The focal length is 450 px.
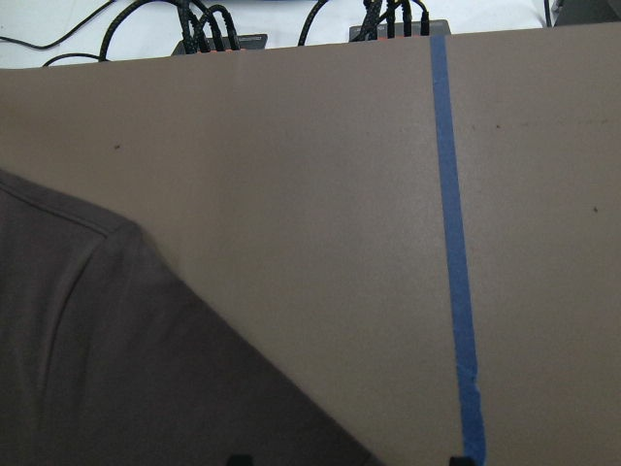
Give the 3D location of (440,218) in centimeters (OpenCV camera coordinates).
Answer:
(7.2, -0.7, 25.3)

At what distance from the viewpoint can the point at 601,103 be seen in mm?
270

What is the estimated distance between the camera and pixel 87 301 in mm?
258

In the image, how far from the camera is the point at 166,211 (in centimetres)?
27.9

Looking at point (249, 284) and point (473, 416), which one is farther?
point (249, 284)

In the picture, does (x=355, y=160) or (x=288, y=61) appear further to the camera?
(x=288, y=61)

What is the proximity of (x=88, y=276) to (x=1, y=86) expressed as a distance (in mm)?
189

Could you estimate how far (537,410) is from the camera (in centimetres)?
20.8

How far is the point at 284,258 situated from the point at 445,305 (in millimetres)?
91

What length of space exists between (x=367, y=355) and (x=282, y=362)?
1.72 inches

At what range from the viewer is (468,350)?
0.22 meters

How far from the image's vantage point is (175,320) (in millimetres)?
248

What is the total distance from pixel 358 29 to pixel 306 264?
0.29m

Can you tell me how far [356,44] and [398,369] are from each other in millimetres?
219

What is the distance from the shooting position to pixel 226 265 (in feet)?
0.85

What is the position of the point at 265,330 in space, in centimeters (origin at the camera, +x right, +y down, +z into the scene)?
(-2.5, 5.3, 24.0)

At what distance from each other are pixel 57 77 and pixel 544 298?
36.2 cm

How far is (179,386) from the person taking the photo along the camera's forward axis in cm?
23.4

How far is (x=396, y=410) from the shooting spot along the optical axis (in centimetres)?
21.6

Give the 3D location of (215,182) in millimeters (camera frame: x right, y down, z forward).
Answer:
(-60, -31, 283)

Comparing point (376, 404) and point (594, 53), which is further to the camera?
point (594, 53)

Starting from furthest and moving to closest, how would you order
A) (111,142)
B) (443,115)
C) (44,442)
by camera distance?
(111,142), (443,115), (44,442)

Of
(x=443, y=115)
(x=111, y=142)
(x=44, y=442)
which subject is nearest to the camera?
(x=44, y=442)
